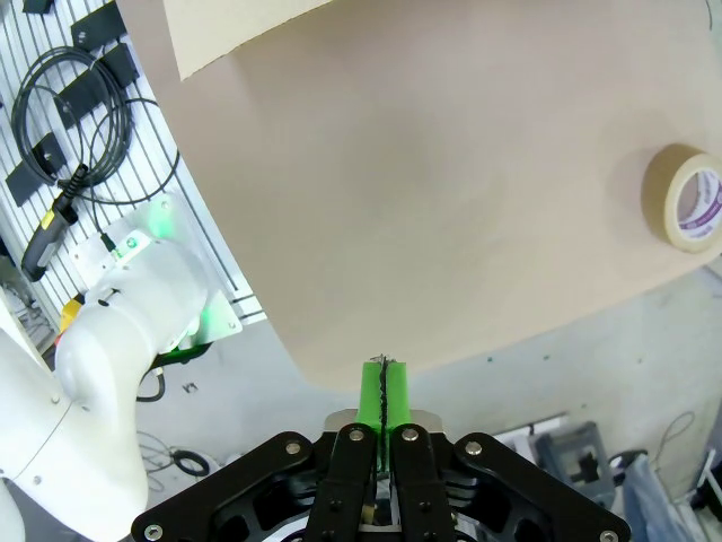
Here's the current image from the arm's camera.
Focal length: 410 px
Please report the distance between the lens and pixel (465,115). Tell me briefly.
I'd say 34 centimetres.
Please report the distance between the lens and pixel (671,274). Tell me briefly.
I'd say 40 centimetres.
Please report the distance between the lens and pixel (281,201). Tell me briefly.
I'd say 39 centimetres.
Please report the distance between the lens and pixel (467,248). Tell me briefly.
I'd say 40 centimetres.
